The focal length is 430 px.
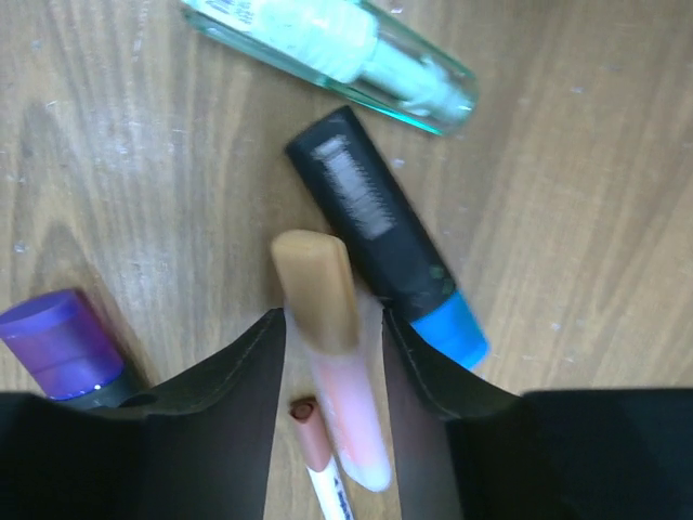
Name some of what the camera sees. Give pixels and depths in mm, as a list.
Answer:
- green highlighter [335, 39]: 111 mm
- tan cap [326, 324]: 139 mm
- purple highlighter [65, 336]: 132 mm
- pink-tipped white pen [319, 456]: 183 mm
- blue cap [454, 330]: 154 mm

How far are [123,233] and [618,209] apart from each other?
17.9cm

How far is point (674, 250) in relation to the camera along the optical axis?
175mm

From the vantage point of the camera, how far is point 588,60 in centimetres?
13.7

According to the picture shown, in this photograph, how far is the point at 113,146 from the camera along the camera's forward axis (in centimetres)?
12.5

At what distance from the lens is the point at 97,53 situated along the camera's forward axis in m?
0.115

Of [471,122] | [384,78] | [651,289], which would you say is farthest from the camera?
[651,289]

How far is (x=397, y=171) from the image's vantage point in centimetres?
14.2

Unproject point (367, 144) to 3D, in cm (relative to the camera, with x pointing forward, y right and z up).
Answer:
(12.7, 0.5, 3.5)

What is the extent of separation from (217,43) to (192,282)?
0.250 ft

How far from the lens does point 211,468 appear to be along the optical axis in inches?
2.67

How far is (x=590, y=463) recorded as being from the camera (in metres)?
0.031

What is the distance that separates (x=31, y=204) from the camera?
0.129 meters

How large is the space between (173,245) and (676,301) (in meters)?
0.210

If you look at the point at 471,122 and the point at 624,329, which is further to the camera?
the point at 624,329

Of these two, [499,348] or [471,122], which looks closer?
[471,122]

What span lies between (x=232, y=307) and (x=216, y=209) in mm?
37

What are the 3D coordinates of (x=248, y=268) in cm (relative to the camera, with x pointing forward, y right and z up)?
(14.9, -3.5, -0.2)
